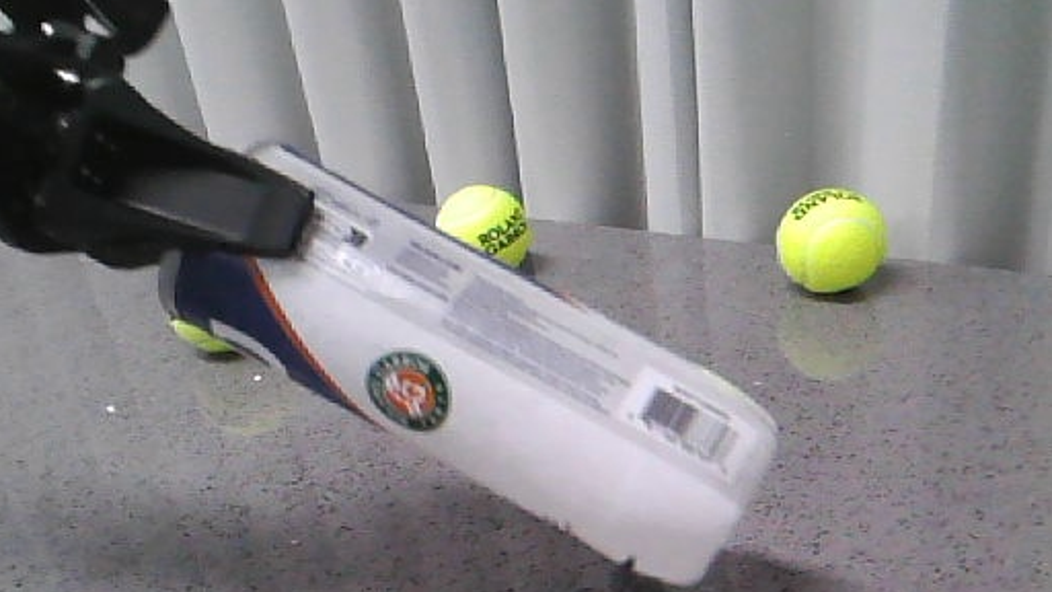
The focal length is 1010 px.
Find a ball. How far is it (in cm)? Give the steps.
Position in the image: (835, 231)
Edge pixels: (777, 240), (884, 240)
Size in the image = 884 - 777 = 107 px
True size ≈ 6.7 cm
Distance = focal length * true size / size in the image = 1010 * 6.7 / 107 = 63.2 cm
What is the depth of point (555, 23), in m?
0.77
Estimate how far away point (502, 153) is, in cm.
86.6
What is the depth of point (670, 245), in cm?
77.7
